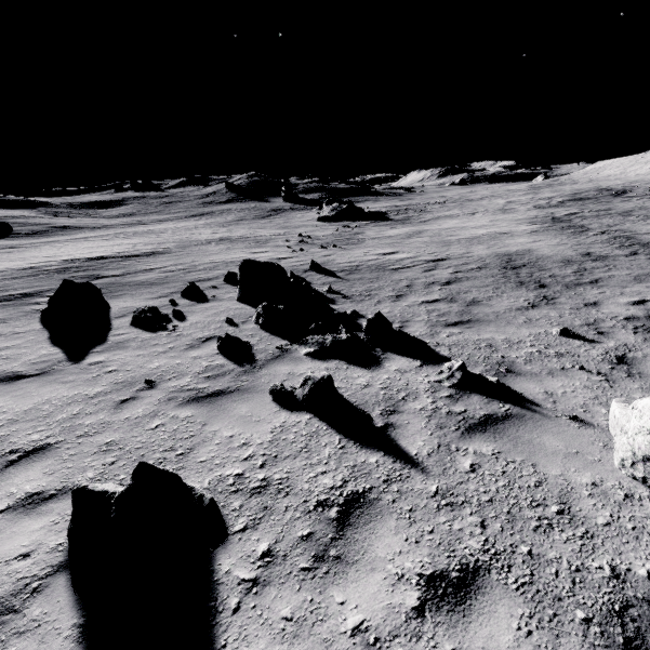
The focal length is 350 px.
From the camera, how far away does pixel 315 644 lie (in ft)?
7.52

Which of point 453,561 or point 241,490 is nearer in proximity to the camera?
point 453,561

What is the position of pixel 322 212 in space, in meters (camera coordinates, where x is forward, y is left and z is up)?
(44.18, 0.27, 14.27)

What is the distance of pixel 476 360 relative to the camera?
6.31 m

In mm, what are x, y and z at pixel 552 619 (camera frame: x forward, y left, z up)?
(2377, -1591, -2061)

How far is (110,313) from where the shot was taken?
1083cm

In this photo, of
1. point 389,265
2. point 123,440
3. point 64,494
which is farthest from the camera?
point 389,265

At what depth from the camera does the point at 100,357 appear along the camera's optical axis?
24.2ft

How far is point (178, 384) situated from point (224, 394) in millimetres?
994

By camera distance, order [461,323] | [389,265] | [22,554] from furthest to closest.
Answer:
[389,265], [461,323], [22,554]

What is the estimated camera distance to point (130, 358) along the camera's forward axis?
7247 millimetres

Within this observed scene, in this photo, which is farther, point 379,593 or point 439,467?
point 439,467

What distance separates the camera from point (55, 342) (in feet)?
27.9

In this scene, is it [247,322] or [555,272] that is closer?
[247,322]

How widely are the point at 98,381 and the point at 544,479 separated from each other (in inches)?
274

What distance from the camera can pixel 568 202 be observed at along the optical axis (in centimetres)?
3622

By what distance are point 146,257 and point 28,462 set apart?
64.5ft

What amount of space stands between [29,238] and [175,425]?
50130 millimetres

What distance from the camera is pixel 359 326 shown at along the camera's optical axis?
8.51m

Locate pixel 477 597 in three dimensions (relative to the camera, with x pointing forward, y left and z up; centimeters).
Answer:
(253, -114, -203)

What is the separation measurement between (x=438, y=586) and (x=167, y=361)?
6.09m

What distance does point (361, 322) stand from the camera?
8.73 m

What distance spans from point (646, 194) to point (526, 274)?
125 feet
